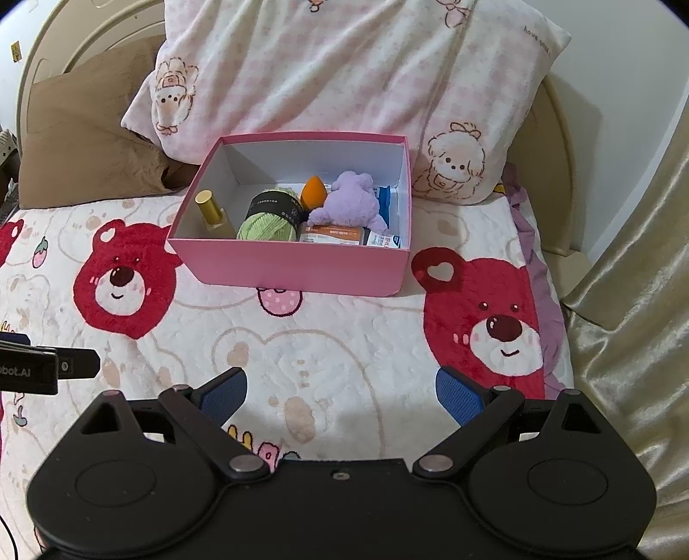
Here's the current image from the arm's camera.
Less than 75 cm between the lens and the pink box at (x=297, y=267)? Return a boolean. true
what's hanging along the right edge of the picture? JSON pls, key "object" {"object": "shiny beige curtain"}
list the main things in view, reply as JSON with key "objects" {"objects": ["pink box", "gold-capped bottle", "green yarn", "orange teardrop sponge", "purple plush toy", "bear-print bed cover", "pink-and-white cartoon pillow", "brown pillow", "curtain", "black gripper"]}
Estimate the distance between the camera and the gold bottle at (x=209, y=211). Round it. about 39 cm
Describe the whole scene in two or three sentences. An open pink box holding a few small items sits on a bed with a bear-print cover, in front of a pink-and-white cartoon pillow and a brown one. A black two-jaw gripper with blue pads reaches in from the bottom edge. A shiny beige curtain hangs on the right.
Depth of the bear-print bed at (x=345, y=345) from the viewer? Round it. about 39 cm
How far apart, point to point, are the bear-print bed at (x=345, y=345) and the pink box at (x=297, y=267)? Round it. about 11 cm
